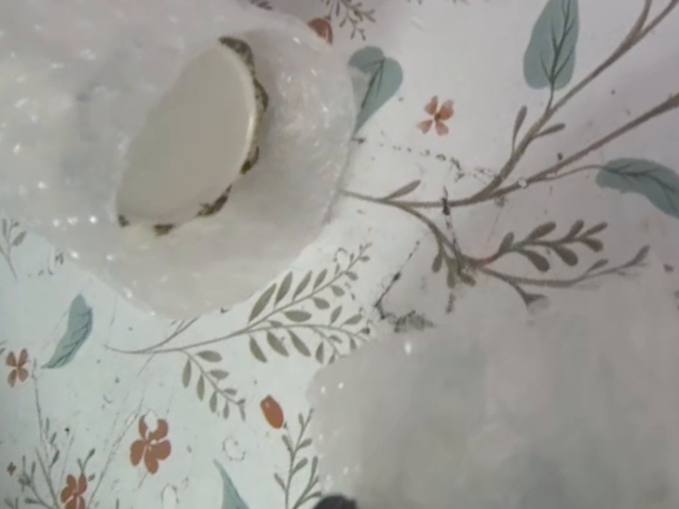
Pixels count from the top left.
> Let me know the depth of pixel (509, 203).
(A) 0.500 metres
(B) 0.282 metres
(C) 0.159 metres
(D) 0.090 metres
(C) 0.159 metres
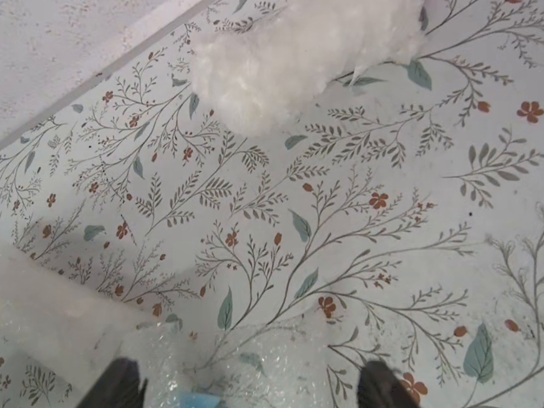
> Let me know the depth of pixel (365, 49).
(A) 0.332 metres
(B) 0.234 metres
(A) 0.332 metres
